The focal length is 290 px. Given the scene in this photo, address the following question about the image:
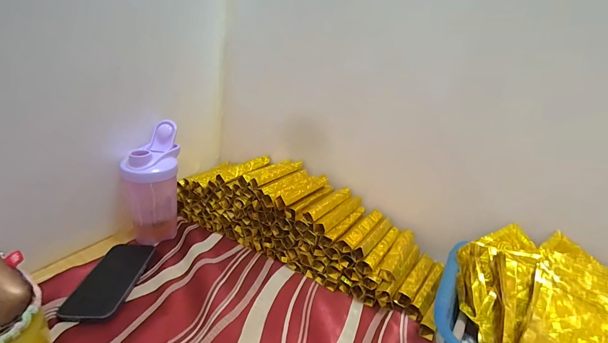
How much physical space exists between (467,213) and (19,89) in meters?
0.660

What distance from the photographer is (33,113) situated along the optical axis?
29.9 cm

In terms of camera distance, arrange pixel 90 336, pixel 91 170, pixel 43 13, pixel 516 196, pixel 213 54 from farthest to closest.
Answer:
pixel 213 54
pixel 516 196
pixel 91 170
pixel 90 336
pixel 43 13

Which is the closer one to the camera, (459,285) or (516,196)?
(459,285)

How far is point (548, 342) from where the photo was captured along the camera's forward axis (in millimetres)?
311

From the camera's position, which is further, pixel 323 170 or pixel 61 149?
pixel 323 170

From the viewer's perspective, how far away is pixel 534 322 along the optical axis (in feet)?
1.066

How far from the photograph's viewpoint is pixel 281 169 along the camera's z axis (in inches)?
22.03

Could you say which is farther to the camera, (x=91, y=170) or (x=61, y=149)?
(x=91, y=170)

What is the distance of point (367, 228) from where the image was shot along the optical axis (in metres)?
0.495

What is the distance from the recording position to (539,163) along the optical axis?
0.501 m

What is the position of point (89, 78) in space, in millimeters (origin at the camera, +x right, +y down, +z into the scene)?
(-278, -120, 381)

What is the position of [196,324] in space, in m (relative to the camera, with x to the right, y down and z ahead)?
(-0.142, 0.202, 0.389)

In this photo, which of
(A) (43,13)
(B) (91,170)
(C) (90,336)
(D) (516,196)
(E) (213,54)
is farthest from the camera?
(E) (213,54)

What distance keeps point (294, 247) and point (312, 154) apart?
221mm

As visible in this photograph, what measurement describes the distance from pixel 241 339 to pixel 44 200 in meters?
0.323

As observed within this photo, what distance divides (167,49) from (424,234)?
0.593 metres

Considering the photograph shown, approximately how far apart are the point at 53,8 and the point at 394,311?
54.2cm

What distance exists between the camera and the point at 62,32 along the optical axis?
1.015ft

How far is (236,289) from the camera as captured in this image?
0.454m

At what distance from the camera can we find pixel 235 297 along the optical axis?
43.8 cm

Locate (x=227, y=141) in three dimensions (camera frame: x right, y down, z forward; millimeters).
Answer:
(-184, -72, 704)

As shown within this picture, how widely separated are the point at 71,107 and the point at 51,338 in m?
0.282
